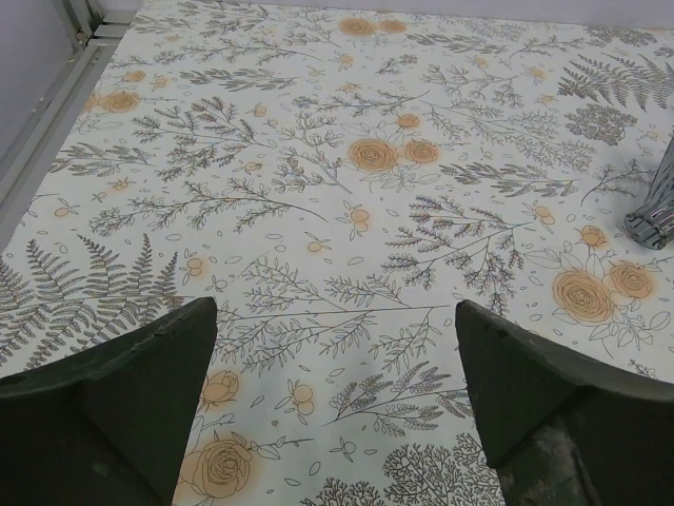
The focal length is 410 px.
The camera sees pixel x=206, y=52 at a depth of 40.1 cm.
The camera sees pixel x=289, y=468 at a depth of 20.1 cm.
From the viewpoint of this photo, pixel x=494, y=318 is 12.2 cm away.
From the lens, pixel x=61, y=291 is about 24.8 cm away.
From the viewpoint of this photo, pixel x=165, y=358 is 10.7 cm away.
Measured point to point, pixel x=289, y=468 and pixel x=206, y=52 are 38.0 cm apart.
